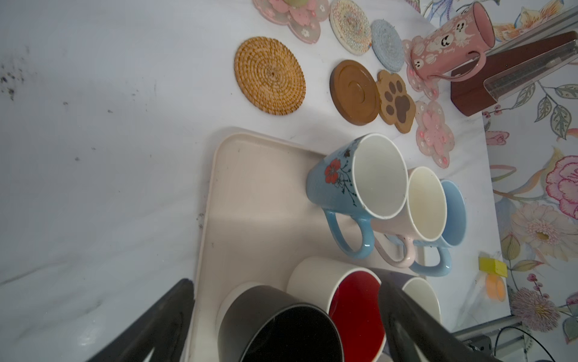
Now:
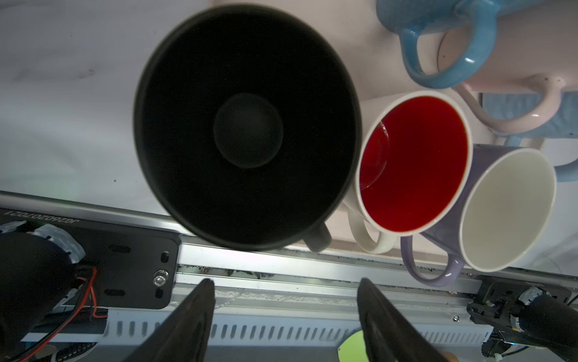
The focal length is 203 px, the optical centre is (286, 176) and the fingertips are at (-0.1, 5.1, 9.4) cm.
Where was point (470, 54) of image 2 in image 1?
[367, 245]
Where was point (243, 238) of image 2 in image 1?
out of view
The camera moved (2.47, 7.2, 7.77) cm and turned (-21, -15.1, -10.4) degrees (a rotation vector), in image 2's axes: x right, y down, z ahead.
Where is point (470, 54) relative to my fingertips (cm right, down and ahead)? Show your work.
Same point in image 1: (367, 245)
Lens distortion: small, but non-square pixels can throw off triangulation
Depth by eye ≈ 11.1 cm
Right of the camera ≈ 10.1 cm
Down from the camera ≈ -6.2 cm
From the fingertips = (right, down, depth) - fingertips = (10.1, -6.2, 11.1) - (-0.1, 5.1, 9.4) = (10.2, -11.3, 1.7) cm
Between the fingers? no
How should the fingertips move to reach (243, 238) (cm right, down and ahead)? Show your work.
Same point in image 1: out of view, so can't triangulate
Depth by eye ≈ 9.2 cm
Right of the camera ≈ -1.9 cm
Down from the camera ≈ 2.6 cm
From the fingertips = (right, down, depth) - fingertips = (-1.9, 2.6, 9.2) - (-0.1, 5.1, 9.4) = (-1.8, -2.5, -0.2) cm
Between the fingers? no
